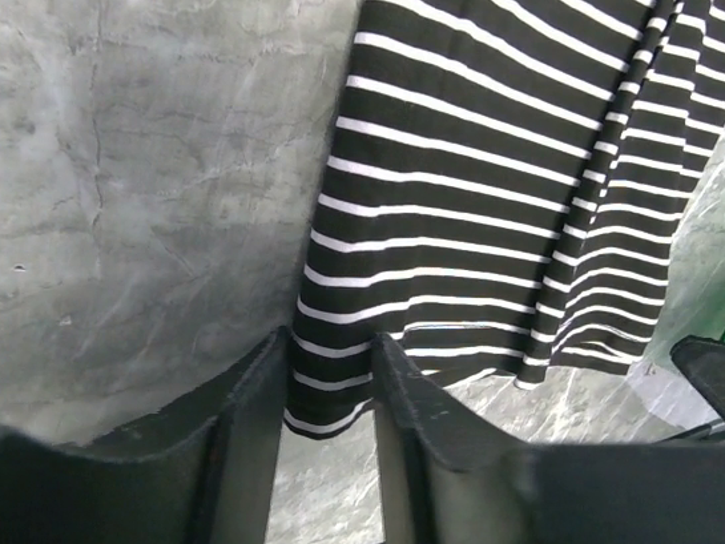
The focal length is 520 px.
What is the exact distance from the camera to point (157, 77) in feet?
0.346

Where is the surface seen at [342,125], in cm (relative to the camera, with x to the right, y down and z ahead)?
(-0.5, -3.6, 12.8)

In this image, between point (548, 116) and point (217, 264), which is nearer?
point (217, 264)

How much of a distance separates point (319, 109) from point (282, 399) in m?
0.072

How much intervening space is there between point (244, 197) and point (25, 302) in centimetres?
5.3

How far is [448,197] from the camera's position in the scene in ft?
0.505

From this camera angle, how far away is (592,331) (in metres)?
0.227

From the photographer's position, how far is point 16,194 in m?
0.100

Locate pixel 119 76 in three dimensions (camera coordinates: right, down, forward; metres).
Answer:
(-0.048, -0.039, 0.101)

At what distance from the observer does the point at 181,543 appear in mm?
60

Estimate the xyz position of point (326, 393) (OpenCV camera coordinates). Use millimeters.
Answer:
(-10, 35, 150)

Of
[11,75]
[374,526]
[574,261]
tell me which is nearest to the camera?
[11,75]

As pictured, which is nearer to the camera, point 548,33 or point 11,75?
point 11,75

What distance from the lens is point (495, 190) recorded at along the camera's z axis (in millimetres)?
162

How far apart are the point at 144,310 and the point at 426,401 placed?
72 millimetres

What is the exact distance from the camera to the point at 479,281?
17.5 centimetres

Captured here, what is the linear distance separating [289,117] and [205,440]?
0.081 metres

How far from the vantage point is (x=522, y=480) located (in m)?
0.032

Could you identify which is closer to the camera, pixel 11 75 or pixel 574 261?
pixel 11 75

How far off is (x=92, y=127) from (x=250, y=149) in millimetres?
34

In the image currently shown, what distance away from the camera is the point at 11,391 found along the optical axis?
114mm

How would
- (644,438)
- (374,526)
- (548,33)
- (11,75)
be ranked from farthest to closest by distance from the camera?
(644,438) → (374,526) → (548,33) → (11,75)

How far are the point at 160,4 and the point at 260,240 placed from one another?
2.25 inches
